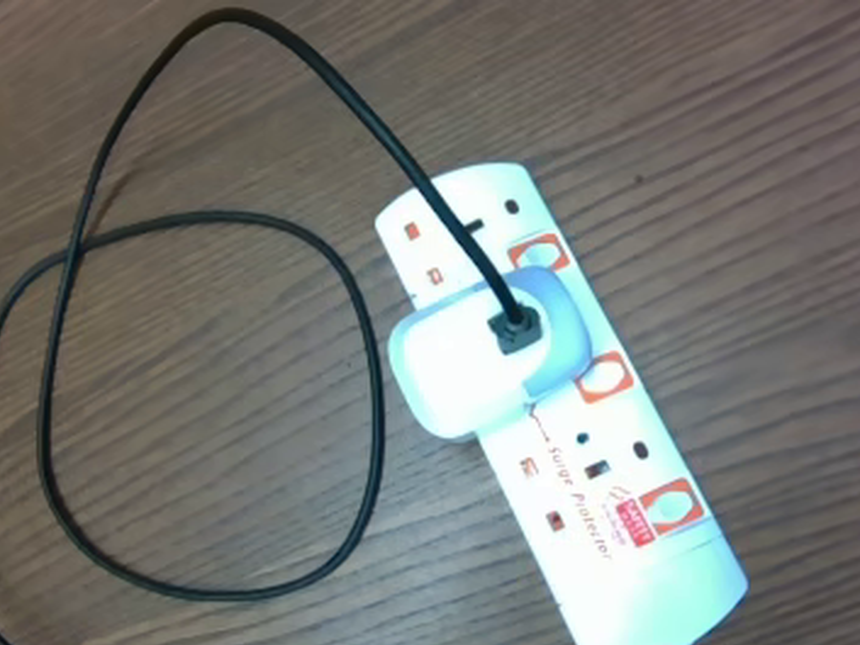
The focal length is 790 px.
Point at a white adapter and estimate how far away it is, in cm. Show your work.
Location: (473, 354)
Opposite edges: (403, 391), (580, 315)
Size in the image = √((580 - 403)² + (391 - 315)²) = 193 px
True size ≈ 6.7 cm
Distance from the camera = focal length × true size / size in the image = 790 × 6.7 / 193 = 27.4 cm
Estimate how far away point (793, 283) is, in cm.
30.6
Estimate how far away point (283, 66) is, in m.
0.382
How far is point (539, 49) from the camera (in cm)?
34.6
